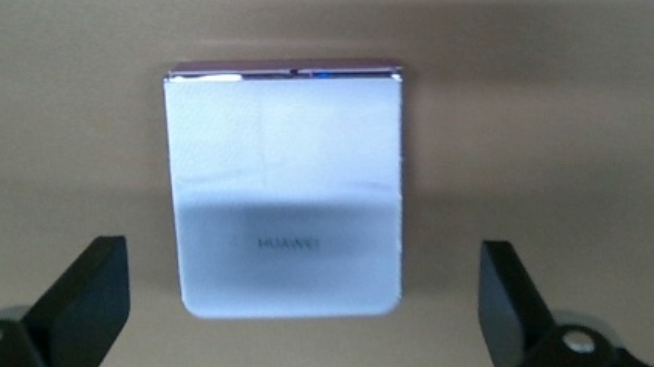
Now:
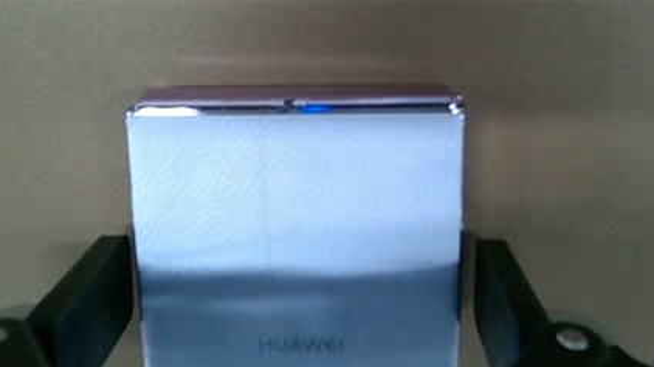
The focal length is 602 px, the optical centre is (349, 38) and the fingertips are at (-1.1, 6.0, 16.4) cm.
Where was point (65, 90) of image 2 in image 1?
[115, 61]
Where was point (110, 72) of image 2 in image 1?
[148, 49]
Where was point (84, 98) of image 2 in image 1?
[129, 67]
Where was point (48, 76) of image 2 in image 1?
[103, 51]
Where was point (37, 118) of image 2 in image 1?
[95, 82]
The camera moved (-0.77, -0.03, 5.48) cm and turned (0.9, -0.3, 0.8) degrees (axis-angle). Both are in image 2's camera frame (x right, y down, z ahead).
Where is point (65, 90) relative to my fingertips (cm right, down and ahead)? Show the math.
In image 1: (115, 61)
Lens distortion: small
Corrected for the turn = (115, 61) rotated by (-0.9, 0.3, -0.8) degrees = (119, 74)
Disparity in x = 119 − 65 = 54 px
Pixels from centre = 119 − 349 = -230 px
Depth = (focal length × move right − pixels from centre × move ahead) ÷ disparity = (602 × (-0.77) − (-230) × 5.48) ÷ 54 = (-463.54 − (-1260.4)) ÷ 54 = 796.86 ÷ 54 = 14.8 cm
Right of the camera = (x − centre x) × depth ÷ focal length = (65 − 349) × 14.8 ÷ 602 = -7.0 cm
Down from the camera = (y − centre y) × depth ÷ focal length = (90 − 38) × 14.8 ÷ 602 = 1.3 cm
Offset = (right, down, depth) − fingertips = (-7.0, 1.3, 14.8) − (-1.1, 6.0, 16.4) = (-5.9, -4.7, -1.6) cm
Would closing now pinch that exact spot? no
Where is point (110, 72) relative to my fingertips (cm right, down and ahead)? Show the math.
In image 1: (148, 49)
Lens distortion: small
Corrected for the turn = (148, 49) rotated by (-0.9, 0.3, -0.8) degrees = (152, 61)
Disparity in x = 152 − 110 = 42 px
Pixels from centre = 152 − 349 = -197 px
Depth = (focal length × move right − pixels from centre × move ahead) ÷ disparity = (602 × (-0.77) − (-197) × 5.48) ÷ 42 = (-463.54 − (-1079.56)) ÷ 42 = 616.02 ÷ 42 = 14.7 cm
Right of the camera = (x − centre x) × depth ÷ focal length = (110 − 349) × 14.7 ÷ 602 = -5.8 cm
Down from the camera = (y − centre y) × depth ÷ focal length = (72 − 38) × 14.7 ÷ 602 = 0.8 cm
Offset = (right, down, depth) − fingertips = (-5.8, 0.8, 14.7) − (-1.1, 6.0, 16.4) = (-4.7, -5.2, -1.7) cm
Would closing now pinch that exact spot? no
